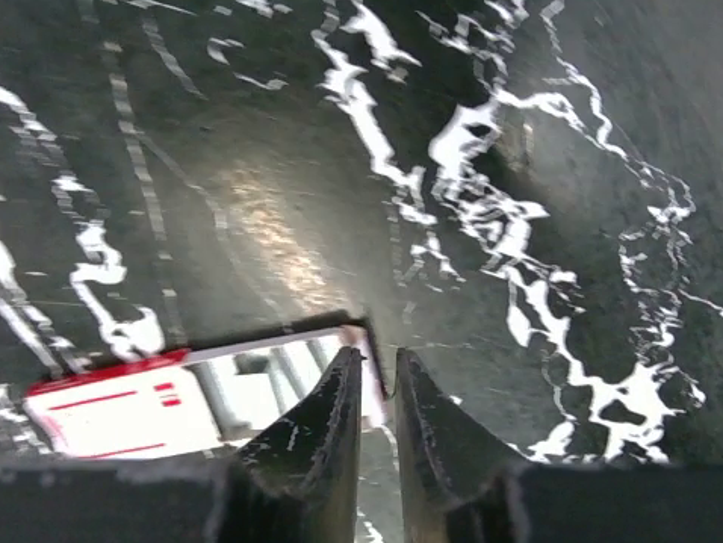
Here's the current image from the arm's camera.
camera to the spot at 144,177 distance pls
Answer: 199 mm
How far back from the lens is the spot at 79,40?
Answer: 184 mm
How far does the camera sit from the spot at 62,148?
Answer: 199 mm
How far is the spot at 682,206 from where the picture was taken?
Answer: 182 mm
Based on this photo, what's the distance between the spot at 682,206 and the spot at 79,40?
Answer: 193 mm
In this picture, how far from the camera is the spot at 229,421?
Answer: 227 mm
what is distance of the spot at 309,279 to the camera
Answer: 208 mm
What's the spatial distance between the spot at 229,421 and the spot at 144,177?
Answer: 95 mm
